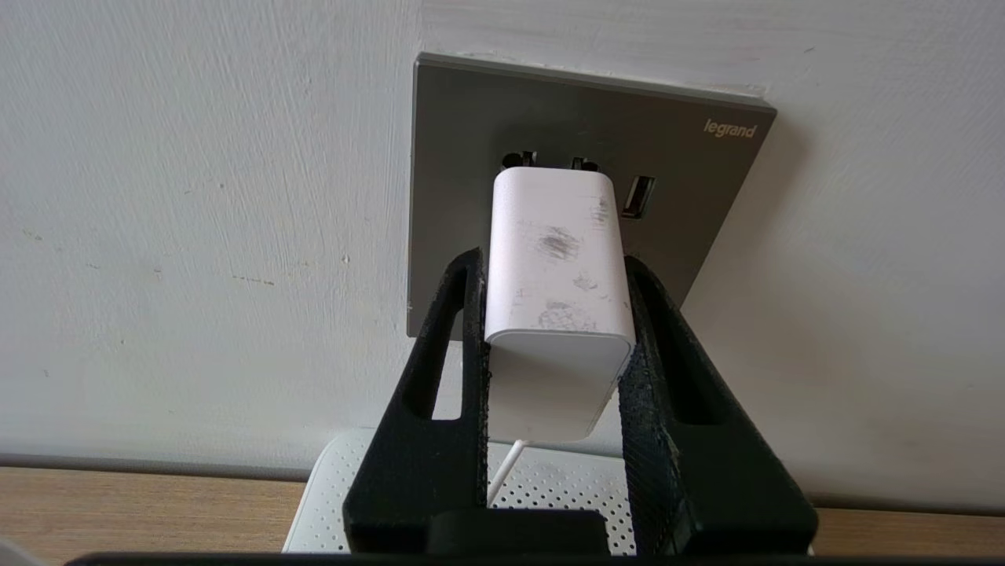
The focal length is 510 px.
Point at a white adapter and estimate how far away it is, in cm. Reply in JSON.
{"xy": [553, 259], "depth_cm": 10.5}
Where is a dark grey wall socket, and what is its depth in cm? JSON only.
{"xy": [463, 157], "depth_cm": 13.0}
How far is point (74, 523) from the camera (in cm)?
21.7
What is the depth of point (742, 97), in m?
0.126
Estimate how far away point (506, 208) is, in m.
0.114
